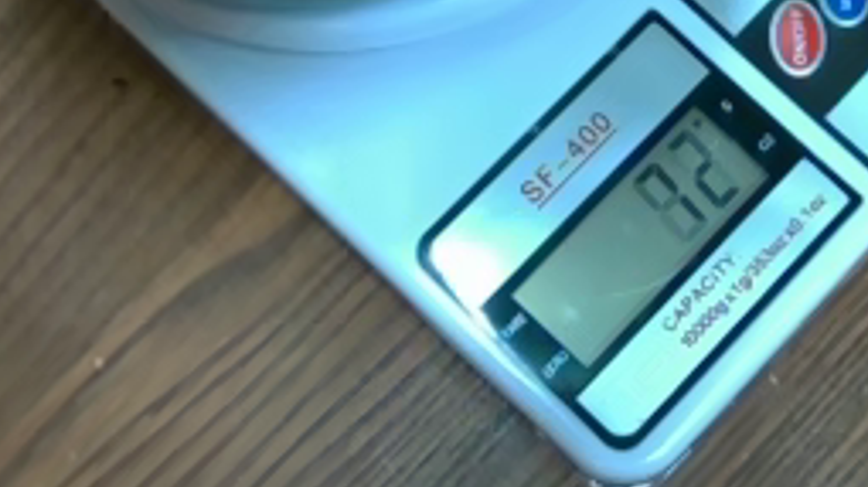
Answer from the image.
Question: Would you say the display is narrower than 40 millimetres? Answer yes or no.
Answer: Yes

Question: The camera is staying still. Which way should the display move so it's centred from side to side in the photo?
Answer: left

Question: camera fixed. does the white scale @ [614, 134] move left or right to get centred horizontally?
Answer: left

